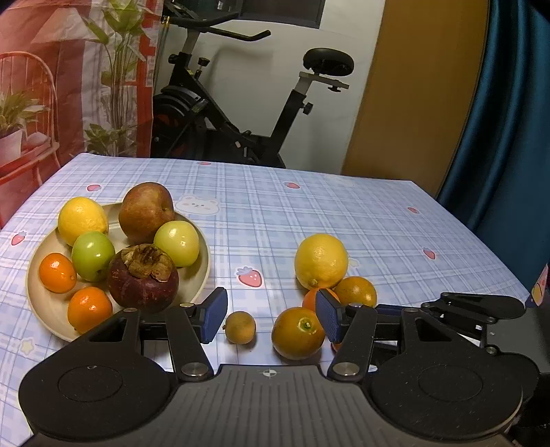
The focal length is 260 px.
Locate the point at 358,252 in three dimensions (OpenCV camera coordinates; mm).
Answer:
(114, 30, 332)

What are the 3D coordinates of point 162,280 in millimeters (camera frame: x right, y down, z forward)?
(-78, 35, 168)

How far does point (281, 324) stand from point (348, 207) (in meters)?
0.309

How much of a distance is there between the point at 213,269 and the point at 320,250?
0.110 m

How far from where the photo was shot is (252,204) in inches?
15.02

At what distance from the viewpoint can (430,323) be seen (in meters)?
0.077

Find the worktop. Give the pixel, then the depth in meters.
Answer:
[344,213], 0.415 meters

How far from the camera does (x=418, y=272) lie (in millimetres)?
320

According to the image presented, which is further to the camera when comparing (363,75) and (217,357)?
(363,75)

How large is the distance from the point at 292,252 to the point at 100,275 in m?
0.211

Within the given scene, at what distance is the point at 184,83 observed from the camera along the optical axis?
1.009m

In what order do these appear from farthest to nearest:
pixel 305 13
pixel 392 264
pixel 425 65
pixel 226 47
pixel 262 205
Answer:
1. pixel 226 47
2. pixel 305 13
3. pixel 425 65
4. pixel 262 205
5. pixel 392 264

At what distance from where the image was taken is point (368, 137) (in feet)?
2.167

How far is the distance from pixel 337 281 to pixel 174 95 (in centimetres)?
116.8

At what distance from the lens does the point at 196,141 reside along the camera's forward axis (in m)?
1.139

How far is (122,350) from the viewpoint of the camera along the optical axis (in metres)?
0.062

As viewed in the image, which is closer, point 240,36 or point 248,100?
point 240,36

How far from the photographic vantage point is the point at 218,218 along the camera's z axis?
33.7cm
